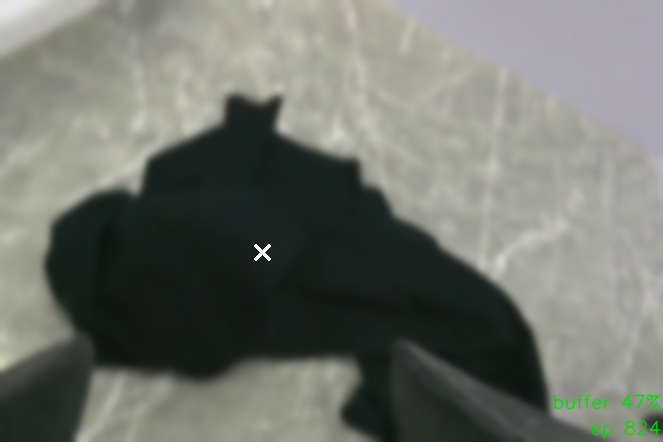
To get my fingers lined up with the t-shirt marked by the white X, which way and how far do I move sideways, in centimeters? right: 0.6
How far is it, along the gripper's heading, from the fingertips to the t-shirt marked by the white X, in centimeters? 13.3
